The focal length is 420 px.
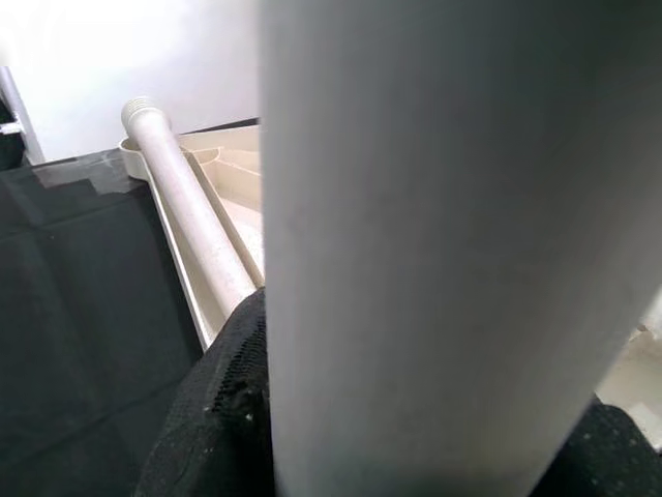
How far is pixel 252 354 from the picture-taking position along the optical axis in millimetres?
68

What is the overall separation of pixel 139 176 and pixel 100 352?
22.8cm

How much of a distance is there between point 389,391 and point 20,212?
18.21 inches

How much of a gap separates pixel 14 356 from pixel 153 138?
0.234m

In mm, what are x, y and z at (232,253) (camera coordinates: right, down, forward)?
(-79, 10, 330)

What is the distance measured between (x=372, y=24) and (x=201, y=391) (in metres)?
0.055

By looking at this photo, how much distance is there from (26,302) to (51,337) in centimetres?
4.5

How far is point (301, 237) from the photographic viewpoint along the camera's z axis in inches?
1.98

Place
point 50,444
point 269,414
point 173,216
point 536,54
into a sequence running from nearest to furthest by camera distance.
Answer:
point 536,54
point 269,414
point 50,444
point 173,216

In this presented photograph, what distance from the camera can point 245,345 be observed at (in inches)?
2.72

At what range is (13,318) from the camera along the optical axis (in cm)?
29.6

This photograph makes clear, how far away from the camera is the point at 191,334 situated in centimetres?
29.7

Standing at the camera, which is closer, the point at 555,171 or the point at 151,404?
the point at 555,171

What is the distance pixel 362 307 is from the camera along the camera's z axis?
0.167 ft

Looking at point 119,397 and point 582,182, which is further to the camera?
point 119,397

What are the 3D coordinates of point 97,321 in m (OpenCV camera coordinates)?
(-0.170, 0.059, 0.300)

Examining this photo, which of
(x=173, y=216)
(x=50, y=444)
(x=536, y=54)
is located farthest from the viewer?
(x=173, y=216)

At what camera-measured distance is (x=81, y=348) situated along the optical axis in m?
0.281

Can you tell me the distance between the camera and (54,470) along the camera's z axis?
0.717 ft

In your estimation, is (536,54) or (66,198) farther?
(66,198)

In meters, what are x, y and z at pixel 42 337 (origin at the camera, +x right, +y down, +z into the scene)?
(-0.200, 0.067, 0.285)

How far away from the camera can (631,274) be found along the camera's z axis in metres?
0.047
